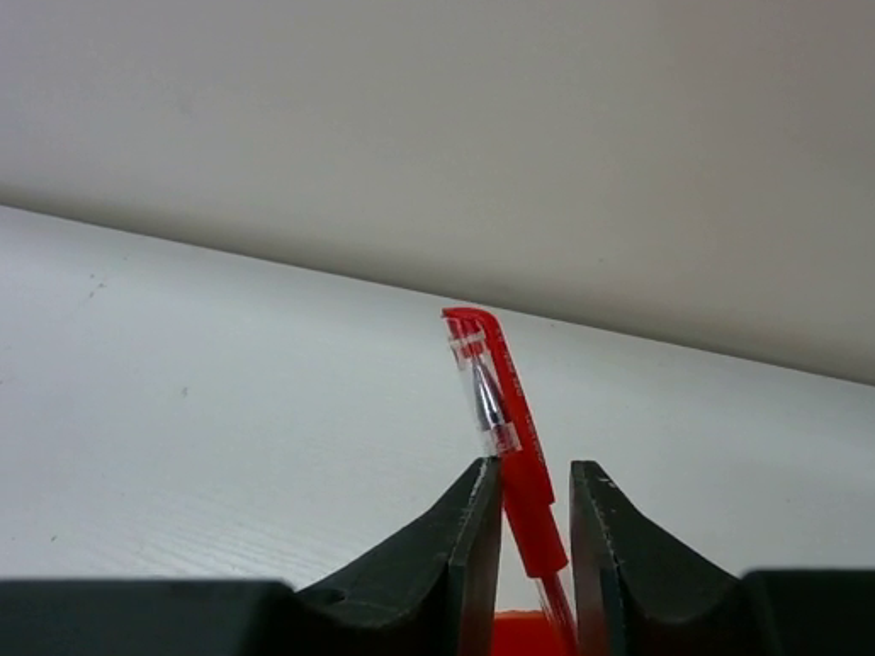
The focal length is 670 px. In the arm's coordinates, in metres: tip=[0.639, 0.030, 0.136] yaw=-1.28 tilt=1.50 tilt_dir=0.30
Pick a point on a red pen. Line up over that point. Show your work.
Red pen: pixel (525, 475)
Spot straight below the gripper: (543, 638)
Gap right in the image ≈ 0.000 m
Gap up in the image ≈ -0.008 m (measured parallel to the ground, though from here the point appears above the landing spot)
Image right, in the arm's axes = (cos(yaw), sin(yaw)) = (cos(-1.28), sin(-1.28)) = (0.287, -0.958)
Image up, in the arm's axes = (-sin(yaw), cos(yaw)) = (0.958, 0.287)
Move = gap right × image right + gap up × image up = 0.000 × (0.287, -0.958) + (-0.008) × (0.958, 0.287) = (-0.008, -0.002) m
Target = tip + move = (0.639, 0.030) + (-0.008, -0.002) = (0.631, 0.028) m
Length of the move = √((-0.008)² + (-0.002)²) = 0.008 m
Lined up to begin with (within 0.02 m)? 0.008 < 0.02, so yes
